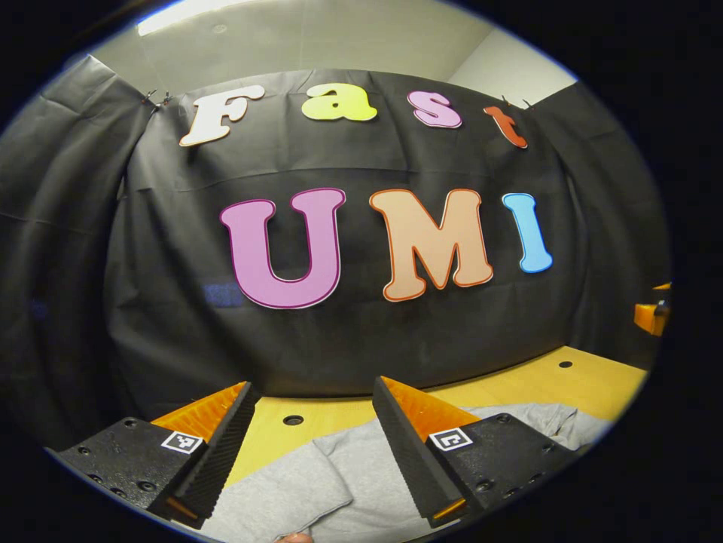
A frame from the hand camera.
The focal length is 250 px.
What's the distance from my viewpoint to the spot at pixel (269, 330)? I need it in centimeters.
55.2 cm
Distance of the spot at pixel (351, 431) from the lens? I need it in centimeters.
40.9 cm
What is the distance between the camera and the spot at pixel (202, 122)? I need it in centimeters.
54.4 cm
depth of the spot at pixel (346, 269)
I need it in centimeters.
57.6 cm
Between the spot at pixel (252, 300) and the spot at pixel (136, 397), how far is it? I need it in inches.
22.0 in
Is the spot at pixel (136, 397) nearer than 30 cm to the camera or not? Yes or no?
No
